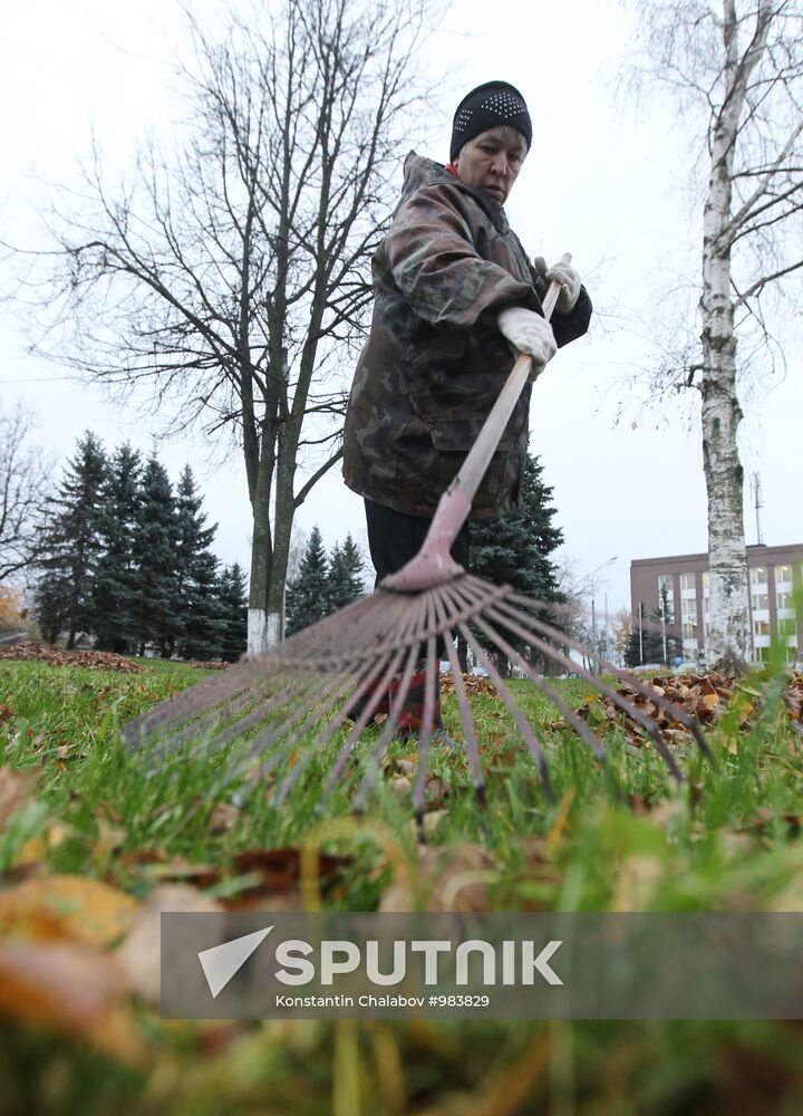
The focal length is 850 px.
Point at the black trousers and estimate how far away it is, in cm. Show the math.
Location: (403, 538)
Edges: (368, 534), (467, 549)
Span in pixels = √((467 - 368)² + (549 - 534)²) = 100 px
True span ≈ 26.3 cm
Distance from the camera = focal length · true span / span in pixels = 850 · 26.3 / 100 = 223.6 cm
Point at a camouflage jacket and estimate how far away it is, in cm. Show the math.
Location: (441, 349)
Edges: (421, 513), (461, 182)
Span in pixels = √((461 - 421)² + (513 - 182)²) = 333 px
True span ≈ 79.7 cm
Distance from the camera = focal length · true span / span in pixels = 850 · 79.7 / 333 = 203.4 cm
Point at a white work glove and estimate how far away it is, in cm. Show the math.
Location: (528, 335)
Edges: (506, 308), (549, 359)
Span in pixels = √((549 - 506)² + (359 - 308)²) = 67 px
True span ≈ 12.9 cm
Distance from the camera = focal length · true span / span in pixels = 850 · 12.9 / 67 = 163.7 cm
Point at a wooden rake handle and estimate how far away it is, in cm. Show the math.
Location: (468, 480)
Edges: (415, 590), (569, 256)
Span in pixels = √((569 - 415)² + (590 - 256)²) = 368 px
True span ≈ 62.3 cm
Distance from the camera = focal length · true span / span in pixels = 850 · 62.3 / 368 = 143.9 cm
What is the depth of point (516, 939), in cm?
69.3
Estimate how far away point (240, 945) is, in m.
0.71
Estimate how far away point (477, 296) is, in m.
1.65
